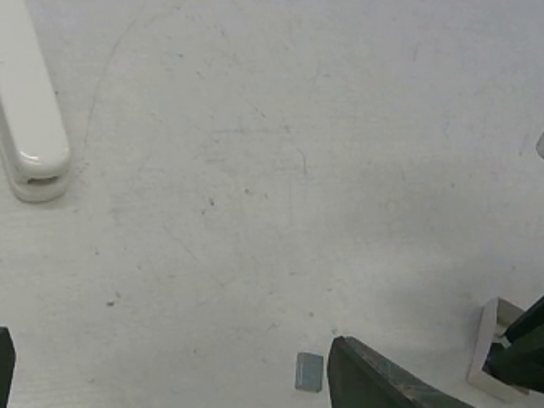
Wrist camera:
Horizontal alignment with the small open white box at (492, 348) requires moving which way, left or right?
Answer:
right
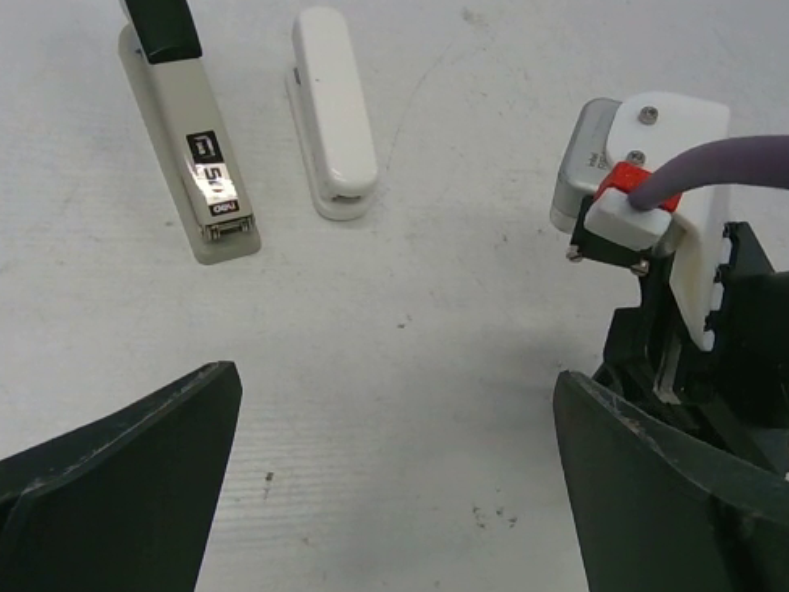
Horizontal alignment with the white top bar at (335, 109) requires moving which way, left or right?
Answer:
left
